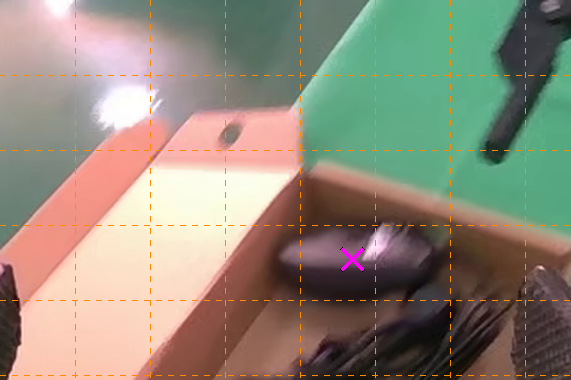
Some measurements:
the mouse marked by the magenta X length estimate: 0.104 m
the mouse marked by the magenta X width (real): 0.049 m
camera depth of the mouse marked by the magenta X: 0.492 m
